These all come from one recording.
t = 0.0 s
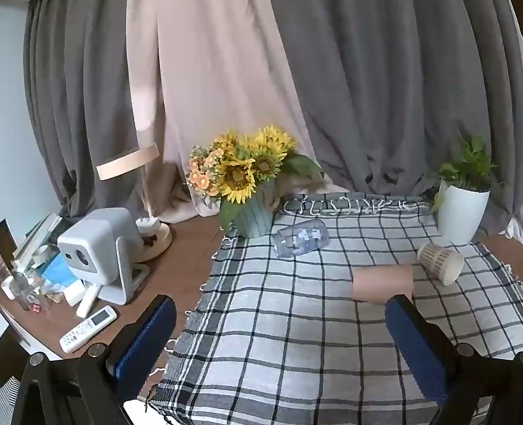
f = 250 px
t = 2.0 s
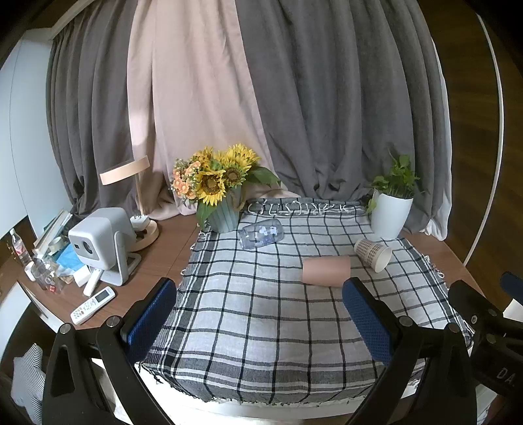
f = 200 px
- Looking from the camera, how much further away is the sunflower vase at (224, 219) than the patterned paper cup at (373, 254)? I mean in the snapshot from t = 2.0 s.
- About 191 millimetres.
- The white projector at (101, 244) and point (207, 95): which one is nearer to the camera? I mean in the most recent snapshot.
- The white projector at (101, 244).
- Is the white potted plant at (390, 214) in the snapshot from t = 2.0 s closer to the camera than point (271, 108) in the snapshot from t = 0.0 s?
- Yes.
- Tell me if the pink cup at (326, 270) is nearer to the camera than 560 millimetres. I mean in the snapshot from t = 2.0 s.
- Yes.
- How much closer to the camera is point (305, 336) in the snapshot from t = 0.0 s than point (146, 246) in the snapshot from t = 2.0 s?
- 234 millimetres.
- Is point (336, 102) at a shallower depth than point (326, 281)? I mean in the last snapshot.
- No.
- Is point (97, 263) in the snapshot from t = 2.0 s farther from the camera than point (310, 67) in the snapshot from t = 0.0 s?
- No.
